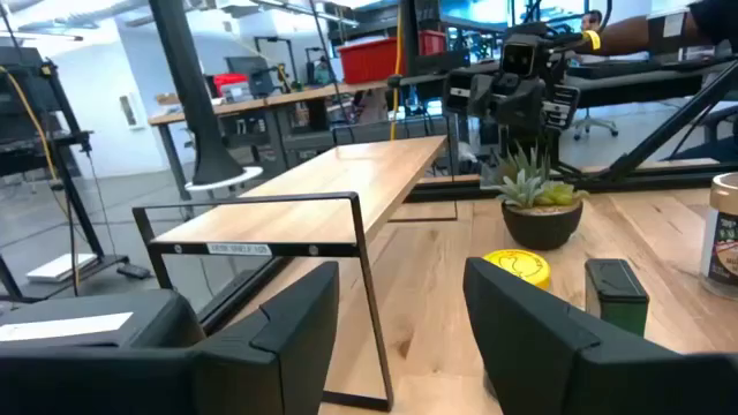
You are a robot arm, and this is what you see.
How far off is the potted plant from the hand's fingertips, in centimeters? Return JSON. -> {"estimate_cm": 42.2}
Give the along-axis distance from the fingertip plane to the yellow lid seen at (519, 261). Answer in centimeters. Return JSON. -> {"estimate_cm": 14.1}
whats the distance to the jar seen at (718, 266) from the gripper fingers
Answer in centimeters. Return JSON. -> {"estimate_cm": 40.6}
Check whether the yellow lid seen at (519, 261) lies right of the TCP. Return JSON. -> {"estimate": true}
